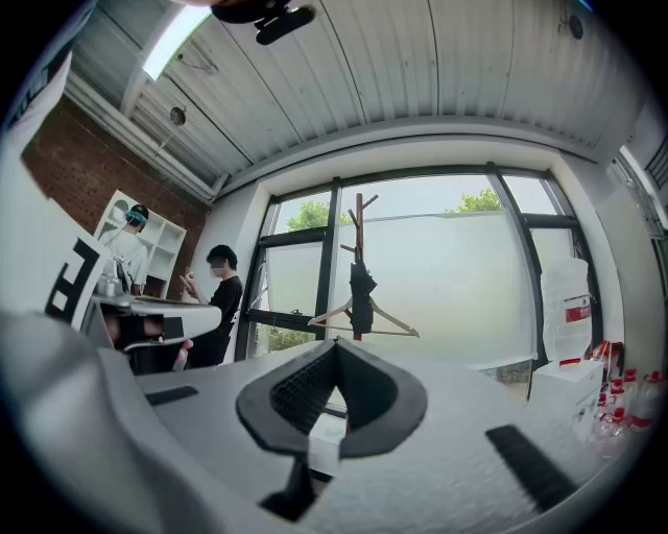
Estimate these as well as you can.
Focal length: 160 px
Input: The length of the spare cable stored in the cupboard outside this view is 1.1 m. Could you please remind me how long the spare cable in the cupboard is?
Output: It is 1.1 m long.
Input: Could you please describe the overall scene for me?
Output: This is a wide fisheye view of an indoor room with large windows, a pale surface in the foreground and a dark gripper at the bottom center. A coat rack with a hanger and a dark folded item stands by the windows, and two people are near a desk and white shelves on the left. On the right there are a white box and a group of bottles with red caps.
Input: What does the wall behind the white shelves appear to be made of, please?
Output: It appears to be made of reddish-brown brick.
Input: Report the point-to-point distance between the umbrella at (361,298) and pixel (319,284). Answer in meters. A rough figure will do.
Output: 0.8 m.
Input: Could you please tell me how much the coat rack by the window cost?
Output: I'm sorry, but the photo can't show what the coat rack cost.
